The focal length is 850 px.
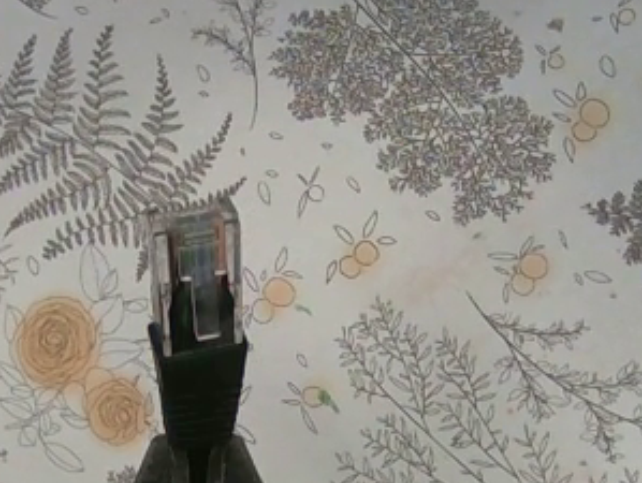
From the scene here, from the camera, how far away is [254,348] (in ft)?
1.082

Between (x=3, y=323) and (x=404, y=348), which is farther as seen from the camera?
(x=3, y=323)

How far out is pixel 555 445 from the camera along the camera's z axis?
304 mm

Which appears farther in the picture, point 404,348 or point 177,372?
point 404,348

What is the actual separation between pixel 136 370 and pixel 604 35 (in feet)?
0.715

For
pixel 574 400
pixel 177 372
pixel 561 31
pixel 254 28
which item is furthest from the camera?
pixel 254 28

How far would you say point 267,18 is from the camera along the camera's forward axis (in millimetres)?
360

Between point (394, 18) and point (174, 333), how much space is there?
0.258 meters

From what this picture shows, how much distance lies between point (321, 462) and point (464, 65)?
16.1cm

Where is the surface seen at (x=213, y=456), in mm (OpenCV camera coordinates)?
(-16, 33, 126)

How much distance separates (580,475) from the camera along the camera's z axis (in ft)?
0.984

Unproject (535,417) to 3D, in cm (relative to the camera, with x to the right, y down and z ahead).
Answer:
(7.6, 6.3, 30.7)

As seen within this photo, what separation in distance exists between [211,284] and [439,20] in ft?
0.842

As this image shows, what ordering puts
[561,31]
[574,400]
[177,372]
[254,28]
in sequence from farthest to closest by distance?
[254,28], [561,31], [574,400], [177,372]

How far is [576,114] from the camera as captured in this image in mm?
329

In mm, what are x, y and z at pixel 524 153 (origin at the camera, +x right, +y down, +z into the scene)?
(74, -31, 329)

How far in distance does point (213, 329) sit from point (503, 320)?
8.48 inches

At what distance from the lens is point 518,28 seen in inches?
13.40

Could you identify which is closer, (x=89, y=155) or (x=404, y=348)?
(x=404, y=348)

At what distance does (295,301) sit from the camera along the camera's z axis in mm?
332

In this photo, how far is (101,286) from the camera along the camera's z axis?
0.347 metres

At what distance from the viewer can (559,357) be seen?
1.019ft

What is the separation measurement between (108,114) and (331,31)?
0.328 feet
